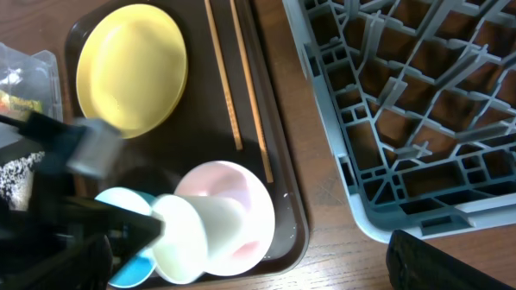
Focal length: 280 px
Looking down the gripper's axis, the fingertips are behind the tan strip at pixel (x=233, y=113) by 25.7 cm.
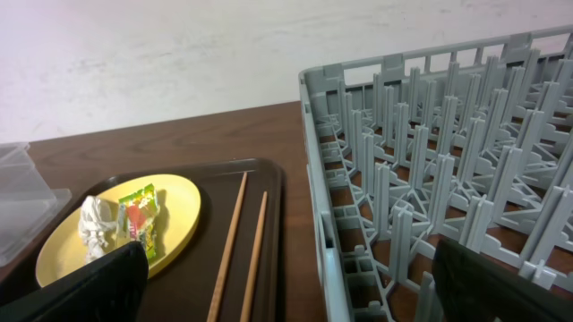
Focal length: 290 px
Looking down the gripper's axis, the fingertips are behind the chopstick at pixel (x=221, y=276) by 13.4 cm.
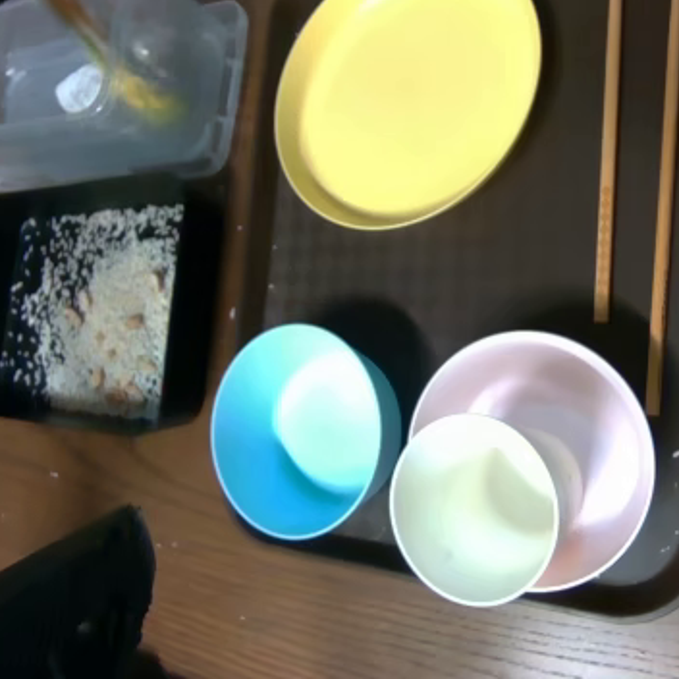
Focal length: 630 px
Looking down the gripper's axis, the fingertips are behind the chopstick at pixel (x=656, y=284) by 22.4 cm.
